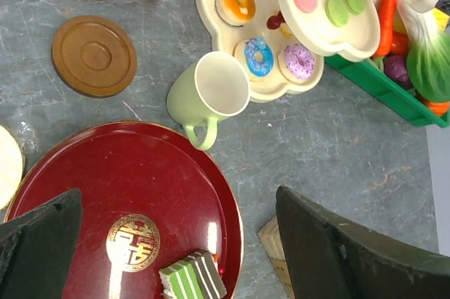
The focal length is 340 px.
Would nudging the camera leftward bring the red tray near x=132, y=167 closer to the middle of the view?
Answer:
yes
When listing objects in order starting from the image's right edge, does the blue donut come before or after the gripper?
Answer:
before
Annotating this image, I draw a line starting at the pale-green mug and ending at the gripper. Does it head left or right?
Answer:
left
